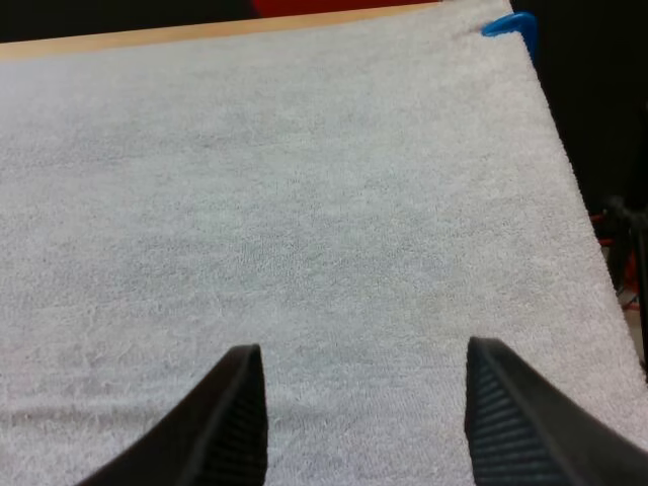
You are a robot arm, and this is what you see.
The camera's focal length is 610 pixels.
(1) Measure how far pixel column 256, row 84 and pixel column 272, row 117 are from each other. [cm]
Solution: 6.3 centimetres
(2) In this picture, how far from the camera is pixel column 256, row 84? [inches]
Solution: 23.7 inches
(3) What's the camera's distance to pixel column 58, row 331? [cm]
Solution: 41.1 centimetres
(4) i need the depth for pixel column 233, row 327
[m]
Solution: 0.397 metres
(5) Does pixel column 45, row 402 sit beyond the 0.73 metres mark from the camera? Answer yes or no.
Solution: no
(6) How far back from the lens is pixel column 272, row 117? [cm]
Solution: 56.0 centimetres
